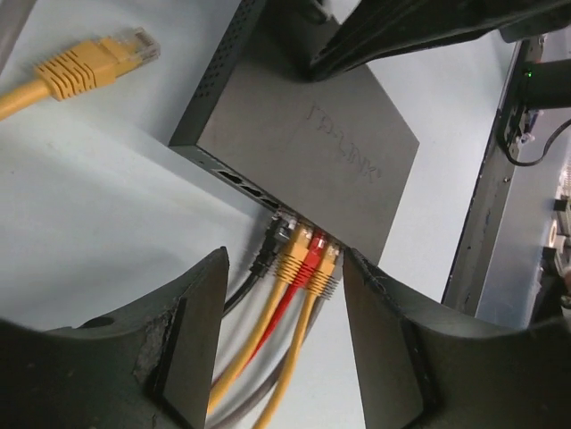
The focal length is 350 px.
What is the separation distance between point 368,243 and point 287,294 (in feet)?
0.221

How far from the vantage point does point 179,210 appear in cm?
16.3

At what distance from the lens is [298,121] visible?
0.572 ft

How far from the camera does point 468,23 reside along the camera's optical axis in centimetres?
11.1

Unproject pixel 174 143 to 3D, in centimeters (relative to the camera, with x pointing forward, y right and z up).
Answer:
(15.2, -5.0, 3.2)

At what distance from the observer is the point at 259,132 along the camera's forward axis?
15.8 cm

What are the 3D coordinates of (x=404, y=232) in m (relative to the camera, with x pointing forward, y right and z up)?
(0.317, 0.106, -0.014)

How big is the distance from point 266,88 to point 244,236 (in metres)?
0.078

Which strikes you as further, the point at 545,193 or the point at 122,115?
the point at 545,193

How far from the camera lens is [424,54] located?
30.3 centimetres

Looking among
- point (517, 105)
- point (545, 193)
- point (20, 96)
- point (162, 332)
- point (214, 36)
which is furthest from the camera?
point (545, 193)

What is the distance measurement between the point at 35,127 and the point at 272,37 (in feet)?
0.333

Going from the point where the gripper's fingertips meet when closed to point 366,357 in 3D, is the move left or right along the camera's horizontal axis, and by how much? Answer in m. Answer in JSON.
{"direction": "right", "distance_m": 0.026}

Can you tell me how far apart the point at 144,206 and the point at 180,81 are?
0.058m

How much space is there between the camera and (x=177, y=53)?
15.2 centimetres

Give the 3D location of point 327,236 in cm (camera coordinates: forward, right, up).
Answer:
(20.8, 2.3, -1.1)

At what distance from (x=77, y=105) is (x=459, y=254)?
415mm

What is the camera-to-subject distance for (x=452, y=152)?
37.1 cm

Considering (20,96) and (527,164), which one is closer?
(20,96)

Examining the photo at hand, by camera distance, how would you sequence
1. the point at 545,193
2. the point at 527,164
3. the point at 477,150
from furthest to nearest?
the point at 545,193
the point at 527,164
the point at 477,150

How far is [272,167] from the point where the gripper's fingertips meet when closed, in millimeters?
45

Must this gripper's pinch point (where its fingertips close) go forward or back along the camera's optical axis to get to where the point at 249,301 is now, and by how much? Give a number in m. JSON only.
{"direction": "forward", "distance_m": 0.050}

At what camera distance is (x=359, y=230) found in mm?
222

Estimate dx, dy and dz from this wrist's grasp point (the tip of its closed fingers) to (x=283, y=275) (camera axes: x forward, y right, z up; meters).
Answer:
(0.042, -0.001, -0.014)

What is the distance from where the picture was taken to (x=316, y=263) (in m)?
0.208

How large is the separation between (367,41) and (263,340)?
15.7 cm

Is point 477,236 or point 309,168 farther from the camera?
point 477,236
